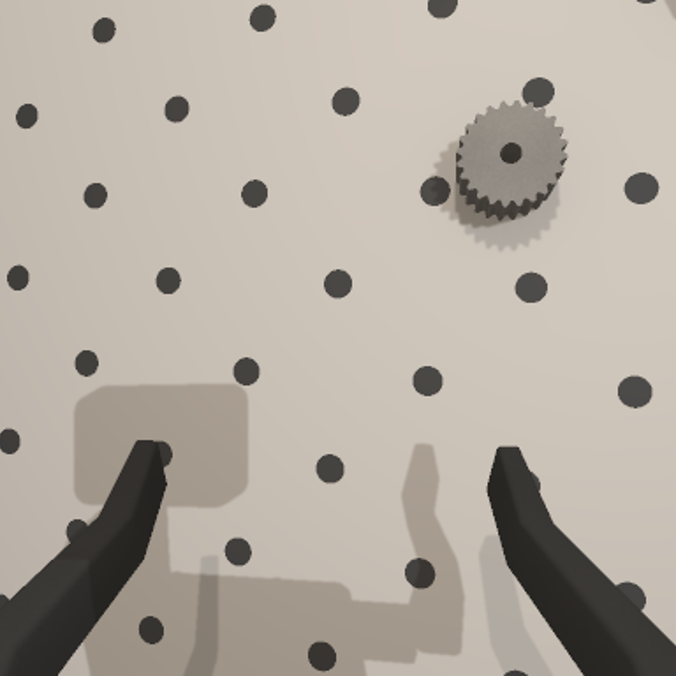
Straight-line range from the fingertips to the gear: 0.116m.
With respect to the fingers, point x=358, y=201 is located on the right.
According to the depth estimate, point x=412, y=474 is 0.205m from the camera.
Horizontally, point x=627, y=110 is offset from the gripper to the right.
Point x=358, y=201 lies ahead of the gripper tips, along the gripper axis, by 0.097m.
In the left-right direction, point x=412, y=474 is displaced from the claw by 0.030m right.
